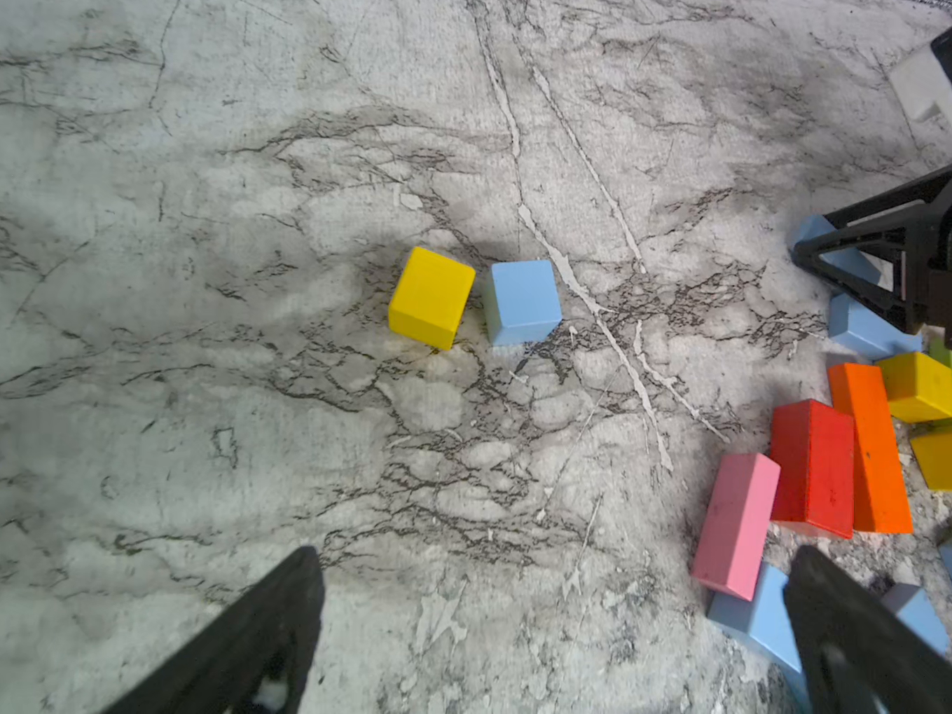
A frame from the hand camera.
**How far in the gripper's pointing direction does the blue cube at 522,301 lie beyond the fingertips?
A. 0.126 m B. 0.077 m**
A

**How far left or right should I steer the arm to line up with the yellow cube at 431,298?
A. 0.049 m to the left B. 0.049 m to the right**
A

**Looking down the gripper's axis, how far ahead of the tips is the yellow cube at 431,298?
A. 0.191 m B. 0.116 m**
B

**how far sideways is the blue cube at 522,301 from the tool tip
(in metres)**
0.011 m to the left.

